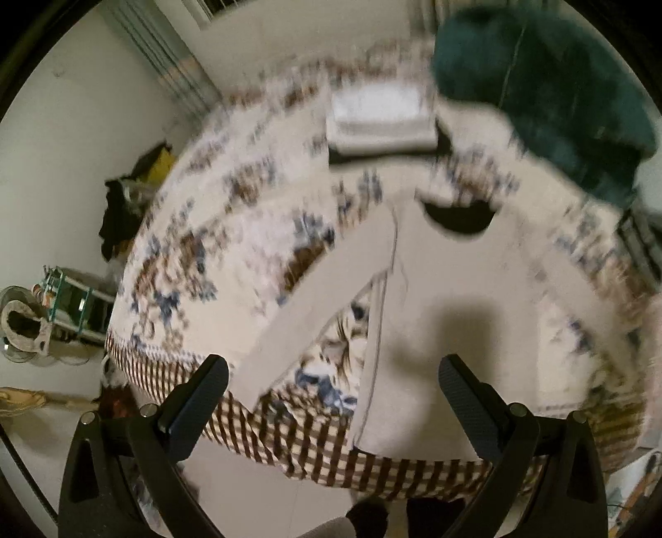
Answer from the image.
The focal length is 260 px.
How much greater is the camera distance to the patterned bedspread seen at (x=214, y=265) than to the folded white garment seen at (x=380, y=120) (m)? Number only.
Answer:
0.116
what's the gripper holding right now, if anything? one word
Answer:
Nothing
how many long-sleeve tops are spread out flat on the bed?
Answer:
There is one long-sleeve top spread out flat.
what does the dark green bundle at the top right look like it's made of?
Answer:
It looks like a soft, plush fabric such as fleece.
